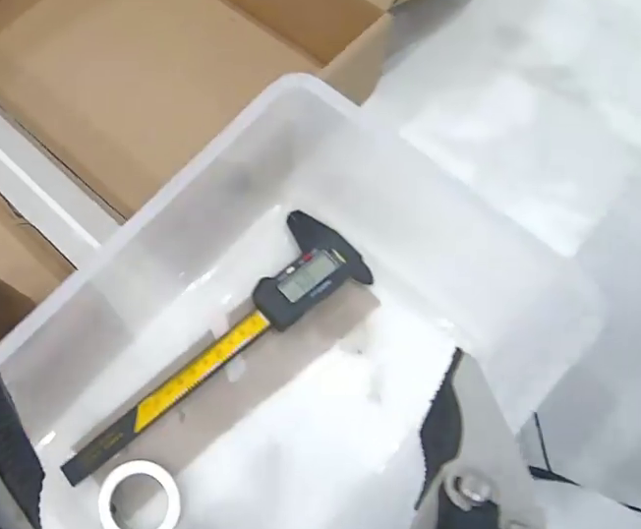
The additional distance from the camera to the surface at (139,119), beyond the surface at (26,348), is 16.4 cm.
Measured from the camera, the farther of the surface at (631,27) and the surface at (318,375) is the surface at (631,27).
In camera coordinates, the surface at (550,510) has a depth of 66.6 cm.
Relative to the camera, the surface at (56,417) sits at a depth of 26.6 cm.
In camera coordinates, the surface at (298,399) has a depth of 29.3 cm.
